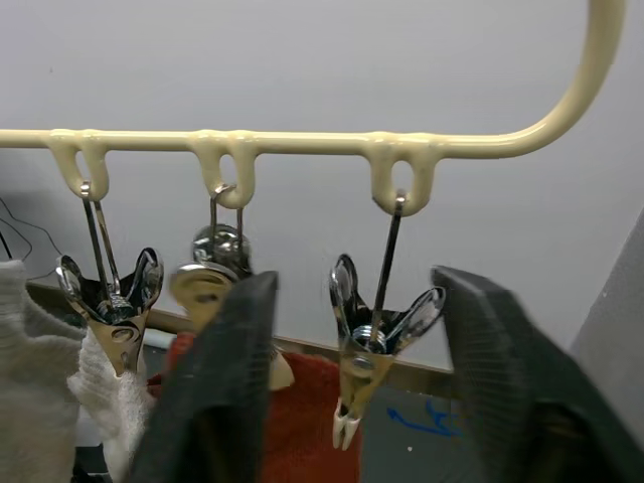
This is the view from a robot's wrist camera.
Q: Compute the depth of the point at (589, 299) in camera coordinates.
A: 783 millimetres
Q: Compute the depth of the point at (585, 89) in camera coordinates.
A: 91 millimetres
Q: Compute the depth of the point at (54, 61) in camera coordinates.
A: 773 millimetres
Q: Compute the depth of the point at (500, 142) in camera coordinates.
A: 125 millimetres
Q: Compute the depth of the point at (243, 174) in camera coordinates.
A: 146 millimetres
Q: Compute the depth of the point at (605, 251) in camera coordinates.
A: 714 millimetres
